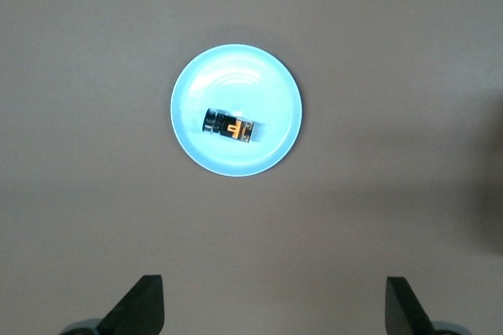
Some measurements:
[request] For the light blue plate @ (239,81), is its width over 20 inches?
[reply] Nope
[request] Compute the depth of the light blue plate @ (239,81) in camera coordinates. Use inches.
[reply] 21.2 inches
